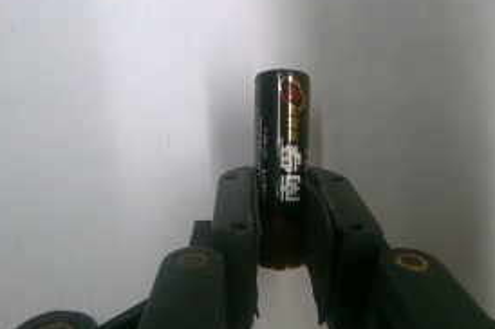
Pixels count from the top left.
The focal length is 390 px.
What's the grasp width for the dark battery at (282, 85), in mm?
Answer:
Best guess: 11 mm.
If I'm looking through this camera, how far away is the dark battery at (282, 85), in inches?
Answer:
It's about 3.1 in away.
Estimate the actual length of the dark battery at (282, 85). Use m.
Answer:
It comes to about 0.042 m.
